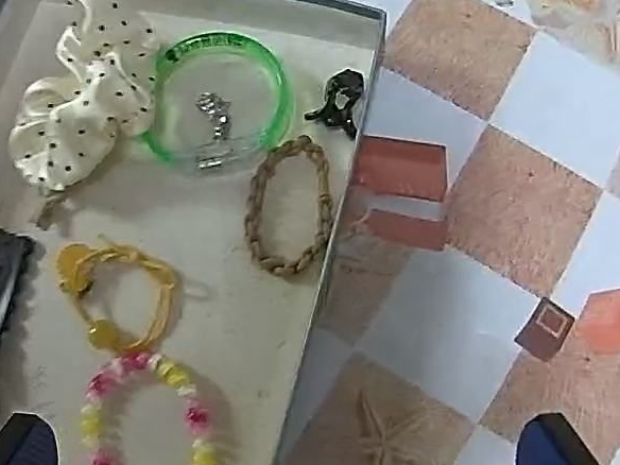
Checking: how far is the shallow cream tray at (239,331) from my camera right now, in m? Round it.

0.30 metres

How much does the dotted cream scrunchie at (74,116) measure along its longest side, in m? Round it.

0.09 metres

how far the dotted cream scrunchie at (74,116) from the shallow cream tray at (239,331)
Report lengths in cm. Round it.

12 centimetres

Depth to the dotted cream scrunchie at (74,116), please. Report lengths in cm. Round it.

28 centimetres

